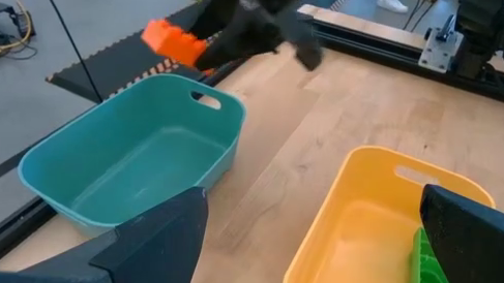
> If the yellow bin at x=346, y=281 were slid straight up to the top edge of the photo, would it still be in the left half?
No
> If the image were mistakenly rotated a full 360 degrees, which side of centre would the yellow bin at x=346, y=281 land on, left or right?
Right
